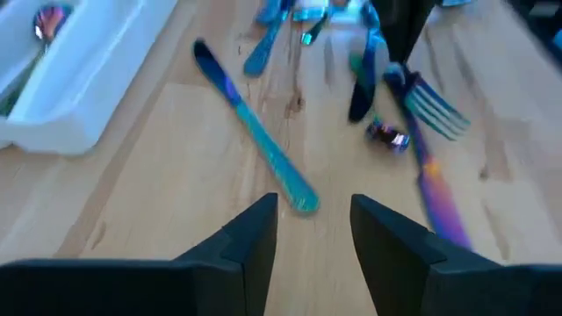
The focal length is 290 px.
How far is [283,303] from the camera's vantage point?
15.9 cm

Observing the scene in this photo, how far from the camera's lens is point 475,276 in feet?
0.14

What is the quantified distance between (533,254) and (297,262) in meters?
0.15

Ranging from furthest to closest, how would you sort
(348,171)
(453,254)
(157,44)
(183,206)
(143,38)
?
(157,44) > (143,38) > (348,171) > (183,206) > (453,254)

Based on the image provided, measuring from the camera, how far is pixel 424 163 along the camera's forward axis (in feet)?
0.72

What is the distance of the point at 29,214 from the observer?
0.595 ft

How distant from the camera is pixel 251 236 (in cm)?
7.1

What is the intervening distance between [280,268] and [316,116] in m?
0.13

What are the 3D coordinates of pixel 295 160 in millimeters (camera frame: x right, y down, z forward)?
(9, -1, 217)

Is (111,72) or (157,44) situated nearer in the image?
(111,72)

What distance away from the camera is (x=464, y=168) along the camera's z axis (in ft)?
0.72

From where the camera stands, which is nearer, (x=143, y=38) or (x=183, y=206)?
(x=183, y=206)

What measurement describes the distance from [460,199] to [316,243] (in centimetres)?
11.2

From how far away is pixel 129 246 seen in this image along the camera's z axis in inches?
6.80

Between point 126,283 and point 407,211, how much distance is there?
193mm

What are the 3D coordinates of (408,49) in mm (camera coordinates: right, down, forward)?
(114, -101, 257)

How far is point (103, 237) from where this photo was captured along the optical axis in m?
0.17

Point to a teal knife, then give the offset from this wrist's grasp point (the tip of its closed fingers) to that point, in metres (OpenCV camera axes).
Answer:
(255,132), offset (-0.033, -0.042, 0.119)
